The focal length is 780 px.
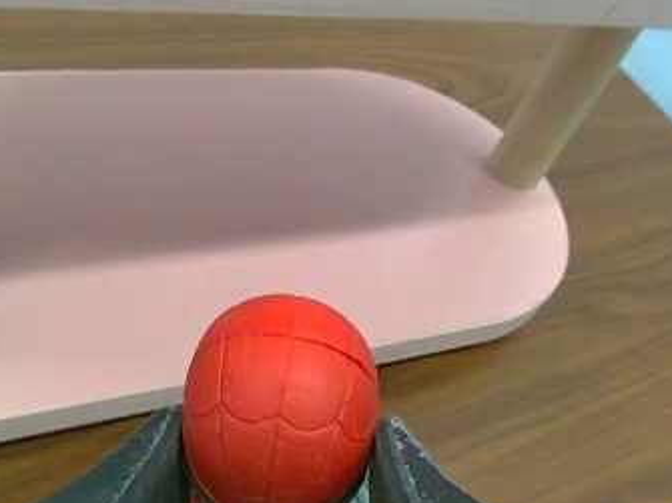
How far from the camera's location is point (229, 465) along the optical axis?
0.122 m

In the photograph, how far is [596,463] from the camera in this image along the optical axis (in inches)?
13.64

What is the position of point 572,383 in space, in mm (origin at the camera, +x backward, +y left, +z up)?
(-376, -114, -64)

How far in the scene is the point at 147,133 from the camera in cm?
36.0

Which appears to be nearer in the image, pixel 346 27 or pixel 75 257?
pixel 75 257

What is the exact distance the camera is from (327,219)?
35.7cm

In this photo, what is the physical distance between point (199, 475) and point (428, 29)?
490 mm

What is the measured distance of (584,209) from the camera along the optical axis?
0.478m

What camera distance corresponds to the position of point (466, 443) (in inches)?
13.06

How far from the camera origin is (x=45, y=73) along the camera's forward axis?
0.370 m

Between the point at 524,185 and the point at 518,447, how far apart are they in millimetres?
144

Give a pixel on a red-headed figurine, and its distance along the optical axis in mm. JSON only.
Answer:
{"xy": [279, 423], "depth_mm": 119}

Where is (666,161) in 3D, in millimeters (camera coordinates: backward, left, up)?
(-547, -228, 61)

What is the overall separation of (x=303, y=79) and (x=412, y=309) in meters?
0.158

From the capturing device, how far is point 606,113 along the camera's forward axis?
568mm

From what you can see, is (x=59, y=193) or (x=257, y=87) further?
(x=257, y=87)

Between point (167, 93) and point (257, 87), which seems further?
point (257, 87)

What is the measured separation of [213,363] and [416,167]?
290mm
